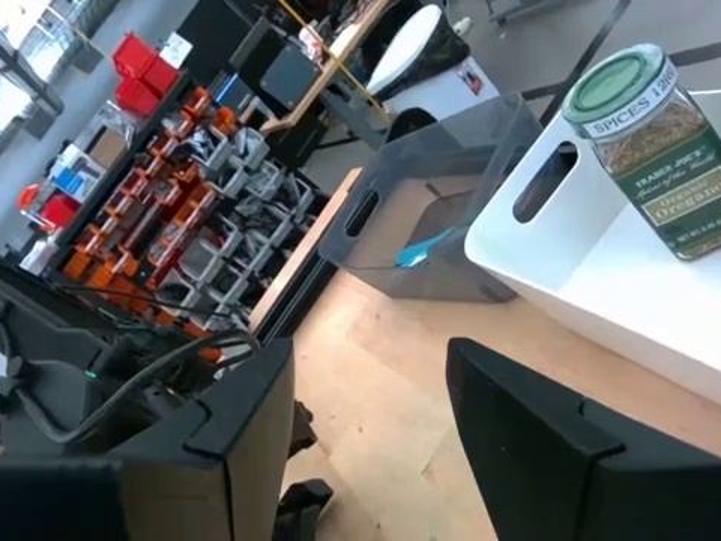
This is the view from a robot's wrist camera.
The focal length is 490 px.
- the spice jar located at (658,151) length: 11 centimeters
